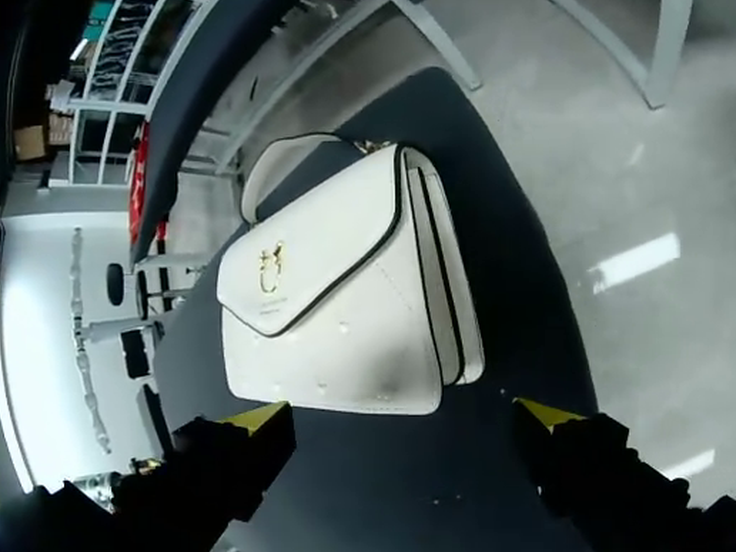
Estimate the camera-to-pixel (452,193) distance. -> That's 17.3 cm.
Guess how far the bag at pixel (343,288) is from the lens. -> It's 14.8 cm away.
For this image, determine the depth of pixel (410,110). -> It's roughly 19.2 cm from the lens.
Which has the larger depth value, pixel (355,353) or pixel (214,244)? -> Pixel (214,244) is further away.
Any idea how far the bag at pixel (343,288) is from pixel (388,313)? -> I'd say 2.9 cm.
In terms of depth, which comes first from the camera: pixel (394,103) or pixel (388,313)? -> Closer: pixel (388,313)
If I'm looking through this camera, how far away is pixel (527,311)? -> Depth: 14.5 cm.
